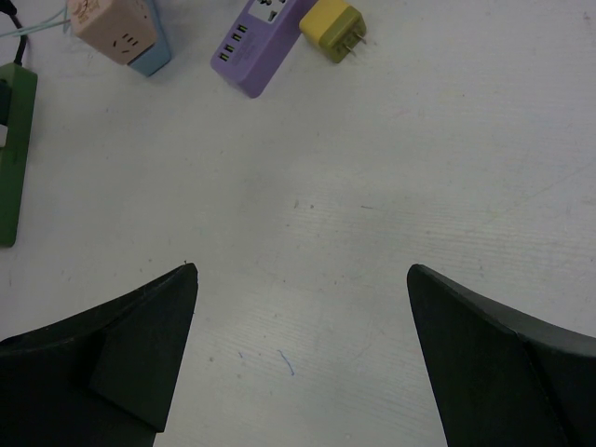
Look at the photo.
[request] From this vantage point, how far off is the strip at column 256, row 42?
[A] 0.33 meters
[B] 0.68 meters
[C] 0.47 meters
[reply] A
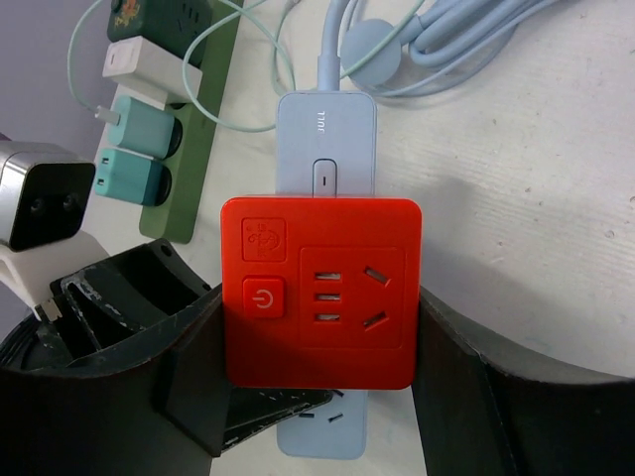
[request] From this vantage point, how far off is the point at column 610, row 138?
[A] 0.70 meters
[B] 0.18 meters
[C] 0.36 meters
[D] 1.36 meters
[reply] B
